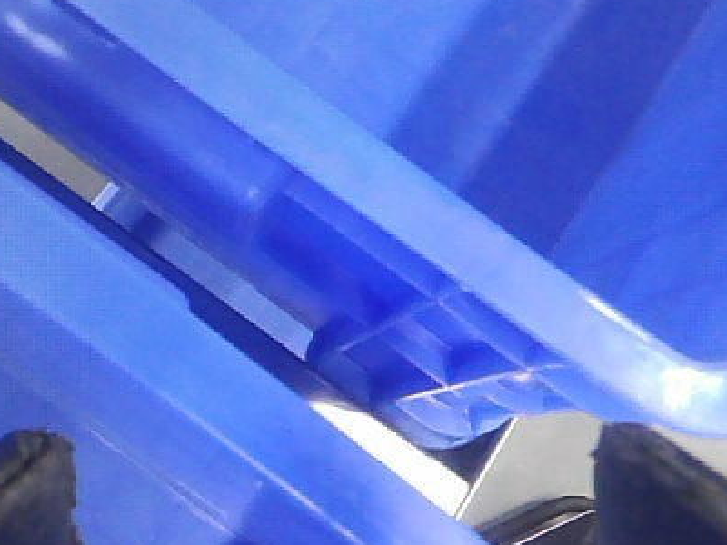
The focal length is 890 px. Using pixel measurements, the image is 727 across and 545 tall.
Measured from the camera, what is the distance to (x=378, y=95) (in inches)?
13.66

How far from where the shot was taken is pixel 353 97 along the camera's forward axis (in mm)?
344

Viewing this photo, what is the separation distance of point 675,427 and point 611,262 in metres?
0.120

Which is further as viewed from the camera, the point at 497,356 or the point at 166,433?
the point at 497,356

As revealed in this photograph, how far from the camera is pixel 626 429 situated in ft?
0.364

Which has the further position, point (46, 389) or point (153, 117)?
point (46, 389)

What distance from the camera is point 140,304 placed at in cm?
15.1

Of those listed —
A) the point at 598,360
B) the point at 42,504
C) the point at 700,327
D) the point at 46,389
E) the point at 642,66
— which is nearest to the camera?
the point at 42,504

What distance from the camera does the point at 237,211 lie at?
0.186 meters

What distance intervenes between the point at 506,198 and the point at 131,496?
17.6 cm

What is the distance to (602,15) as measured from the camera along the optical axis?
38.1 cm

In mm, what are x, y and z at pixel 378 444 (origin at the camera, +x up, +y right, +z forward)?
(-58, 5, 304)

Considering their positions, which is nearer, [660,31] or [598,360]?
[598,360]

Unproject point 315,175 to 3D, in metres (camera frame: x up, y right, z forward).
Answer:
(0.018, -0.009, 0.165)

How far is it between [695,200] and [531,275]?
0.111 metres

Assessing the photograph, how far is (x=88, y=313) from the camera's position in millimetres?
149

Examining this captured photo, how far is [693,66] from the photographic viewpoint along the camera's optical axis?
36.1 cm

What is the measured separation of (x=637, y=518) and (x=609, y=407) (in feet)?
0.271

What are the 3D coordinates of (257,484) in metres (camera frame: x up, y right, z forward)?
(-0.038, -0.019, 0.160)

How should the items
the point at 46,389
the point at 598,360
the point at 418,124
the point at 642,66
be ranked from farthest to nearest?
the point at 642,66 > the point at 418,124 > the point at 46,389 > the point at 598,360

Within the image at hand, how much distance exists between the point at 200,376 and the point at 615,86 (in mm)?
274

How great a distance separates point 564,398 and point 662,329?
0.031m

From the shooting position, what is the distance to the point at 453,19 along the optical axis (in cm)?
36.4
